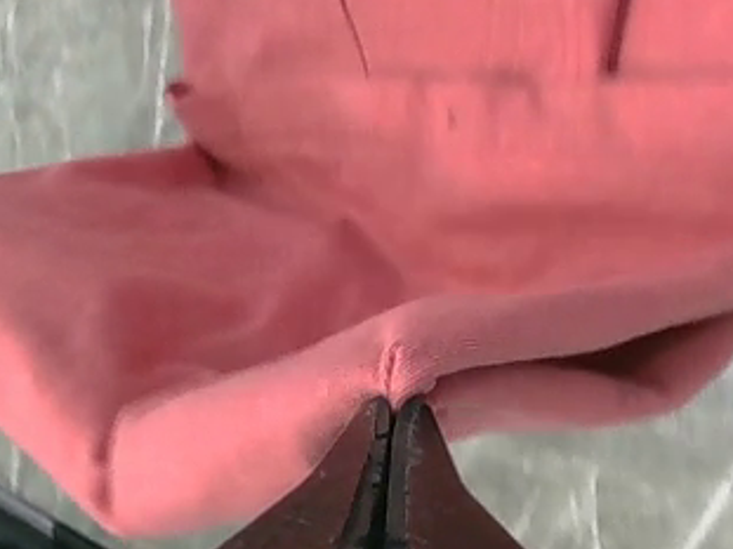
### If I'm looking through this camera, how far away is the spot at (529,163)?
27.7 centimeters

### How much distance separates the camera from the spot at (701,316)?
20.9 centimeters

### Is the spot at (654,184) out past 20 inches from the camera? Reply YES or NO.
NO

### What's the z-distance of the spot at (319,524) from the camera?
9.3 centimeters

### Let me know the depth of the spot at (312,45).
33.6 centimeters

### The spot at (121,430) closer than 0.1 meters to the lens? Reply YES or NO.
NO

